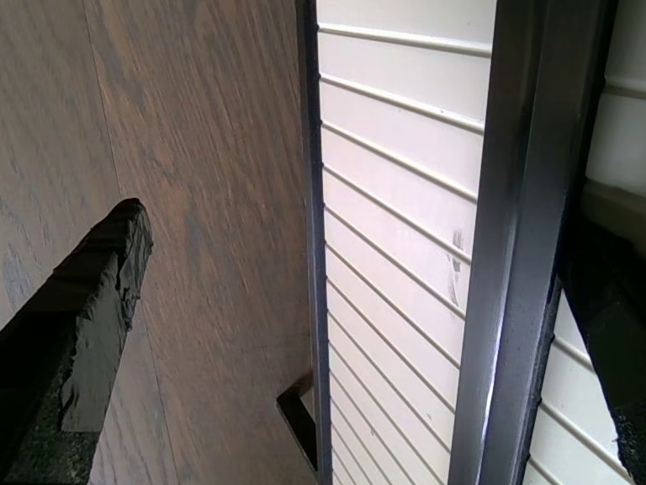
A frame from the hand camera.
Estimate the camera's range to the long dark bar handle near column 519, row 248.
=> Approximately 129 millimetres.
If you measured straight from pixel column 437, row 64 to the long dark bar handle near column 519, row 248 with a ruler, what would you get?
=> Approximately 63 millimetres.
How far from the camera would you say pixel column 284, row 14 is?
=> Approximately 347 millimetres.
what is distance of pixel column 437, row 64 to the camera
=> Approximately 160 millimetres.
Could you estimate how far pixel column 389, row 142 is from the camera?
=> Approximately 198 millimetres.
